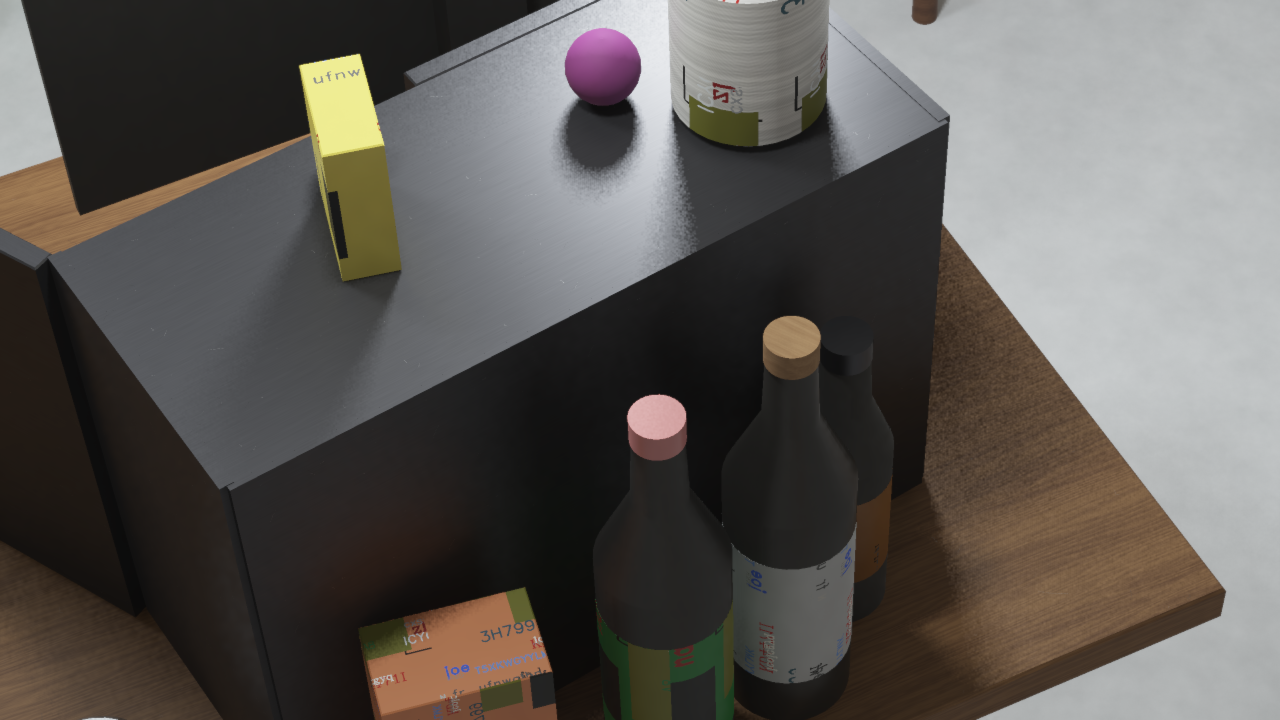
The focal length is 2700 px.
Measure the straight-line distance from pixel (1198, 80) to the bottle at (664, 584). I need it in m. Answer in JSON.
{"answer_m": 1.64}
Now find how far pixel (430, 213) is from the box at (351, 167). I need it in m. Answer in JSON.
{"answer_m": 0.10}
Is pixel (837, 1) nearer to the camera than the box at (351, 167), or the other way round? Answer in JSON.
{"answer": "box at (351, 167)"}
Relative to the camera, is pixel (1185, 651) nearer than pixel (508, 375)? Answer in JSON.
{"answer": false}
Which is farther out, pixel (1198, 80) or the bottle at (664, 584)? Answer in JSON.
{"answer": "pixel (1198, 80)"}
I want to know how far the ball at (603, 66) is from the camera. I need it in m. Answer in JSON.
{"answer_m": 1.48}
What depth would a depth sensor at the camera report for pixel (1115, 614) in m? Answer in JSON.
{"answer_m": 1.66}
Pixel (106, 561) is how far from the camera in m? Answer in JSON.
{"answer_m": 1.65}
